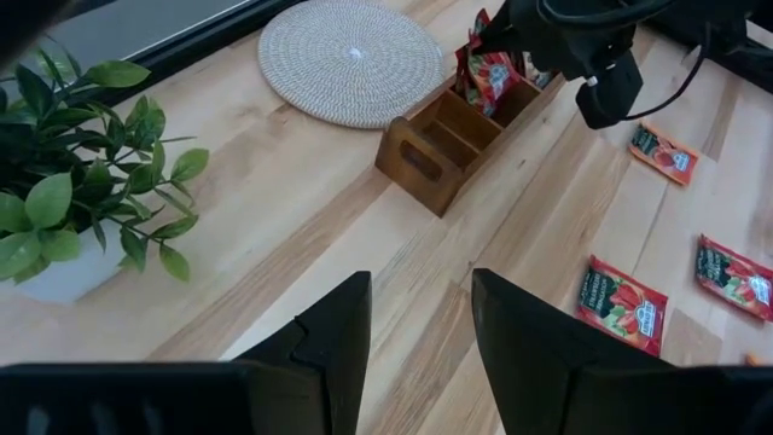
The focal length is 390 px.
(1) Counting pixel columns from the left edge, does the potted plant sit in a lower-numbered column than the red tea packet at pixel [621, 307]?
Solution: Yes
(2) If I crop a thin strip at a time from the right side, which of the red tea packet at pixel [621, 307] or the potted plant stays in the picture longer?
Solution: The potted plant
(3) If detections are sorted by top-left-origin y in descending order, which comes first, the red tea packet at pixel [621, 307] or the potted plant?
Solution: The red tea packet
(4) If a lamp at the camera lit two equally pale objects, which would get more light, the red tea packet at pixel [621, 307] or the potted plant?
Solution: The potted plant
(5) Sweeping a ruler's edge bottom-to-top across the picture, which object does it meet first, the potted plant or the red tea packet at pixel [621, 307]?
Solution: The red tea packet
